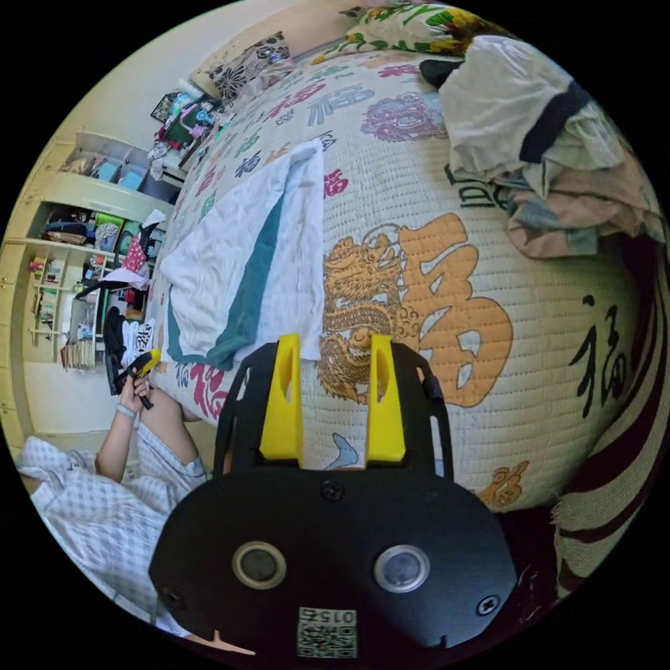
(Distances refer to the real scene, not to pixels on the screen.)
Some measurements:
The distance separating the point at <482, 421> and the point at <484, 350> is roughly 53 millimeters.
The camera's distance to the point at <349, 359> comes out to 168 millimeters.
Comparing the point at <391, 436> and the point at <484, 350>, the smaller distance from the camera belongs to the point at <391, 436>.
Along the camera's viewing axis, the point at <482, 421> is 112 millimeters out.
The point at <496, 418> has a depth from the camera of 107 millimeters.
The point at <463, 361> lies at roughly 124 millimeters from the camera.
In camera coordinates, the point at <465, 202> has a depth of 123 millimeters.
